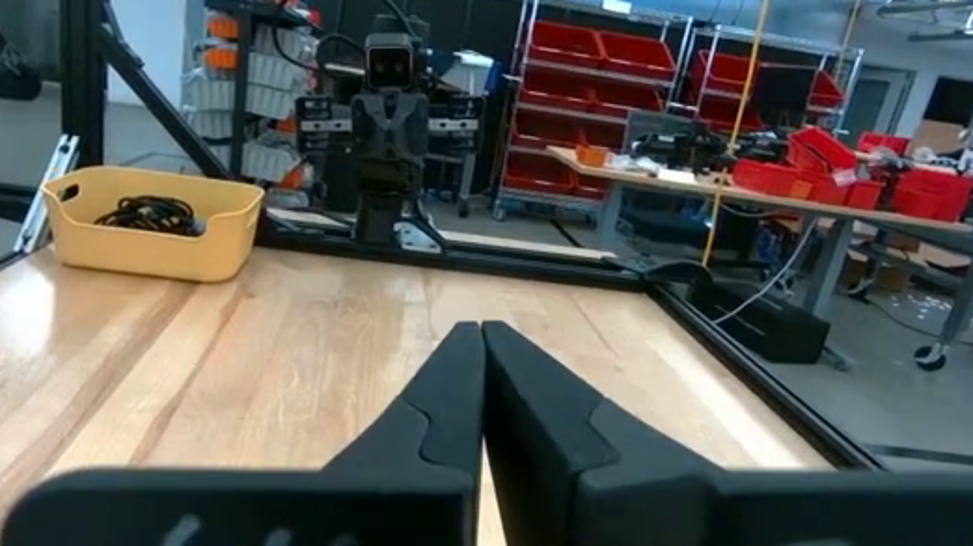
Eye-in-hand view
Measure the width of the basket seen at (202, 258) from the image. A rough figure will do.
7 inches.
